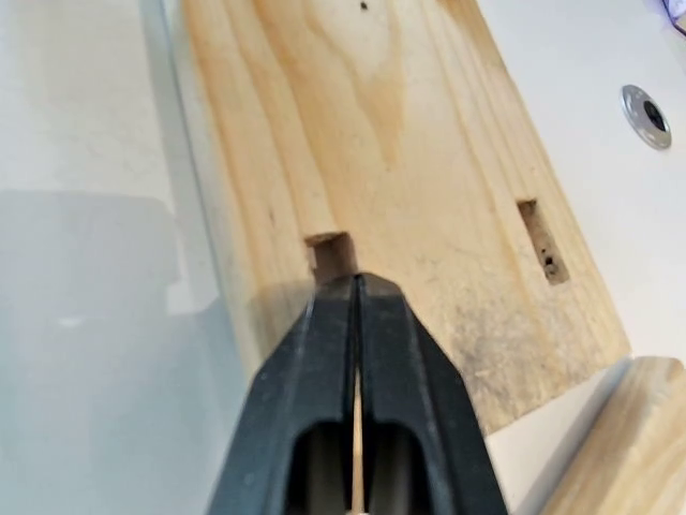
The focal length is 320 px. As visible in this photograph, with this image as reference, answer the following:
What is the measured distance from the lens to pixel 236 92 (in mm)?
101

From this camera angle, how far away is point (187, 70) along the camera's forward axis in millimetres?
100

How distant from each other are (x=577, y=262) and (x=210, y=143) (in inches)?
5.86

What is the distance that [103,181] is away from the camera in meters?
0.11

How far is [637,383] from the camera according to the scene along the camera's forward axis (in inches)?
6.52

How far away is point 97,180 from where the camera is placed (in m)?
0.11

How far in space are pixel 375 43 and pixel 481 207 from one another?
74mm

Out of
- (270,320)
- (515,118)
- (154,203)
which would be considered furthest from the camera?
(515,118)

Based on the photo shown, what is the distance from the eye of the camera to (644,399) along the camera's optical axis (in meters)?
0.16

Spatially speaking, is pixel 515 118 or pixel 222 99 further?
pixel 515 118

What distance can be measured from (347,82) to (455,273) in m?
0.08

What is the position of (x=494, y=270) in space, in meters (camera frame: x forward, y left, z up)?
(0.120, -0.054, 0.001)

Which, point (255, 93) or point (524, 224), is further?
point (524, 224)

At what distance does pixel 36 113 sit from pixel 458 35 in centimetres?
16.7

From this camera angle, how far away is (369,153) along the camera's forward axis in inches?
4.45

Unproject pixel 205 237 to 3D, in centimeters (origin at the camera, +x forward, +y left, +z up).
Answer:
(11.6, 5.1, 1.3)

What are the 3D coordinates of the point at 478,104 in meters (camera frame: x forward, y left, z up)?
(0.140, -0.056, 0.072)

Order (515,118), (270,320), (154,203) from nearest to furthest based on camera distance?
1. (270,320)
2. (154,203)
3. (515,118)

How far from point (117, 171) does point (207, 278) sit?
0.05 m

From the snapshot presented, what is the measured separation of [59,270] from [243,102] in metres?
0.08

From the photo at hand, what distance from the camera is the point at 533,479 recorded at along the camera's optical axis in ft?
0.47

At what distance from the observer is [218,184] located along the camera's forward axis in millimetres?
95

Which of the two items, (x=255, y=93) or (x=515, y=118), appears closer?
(x=255, y=93)
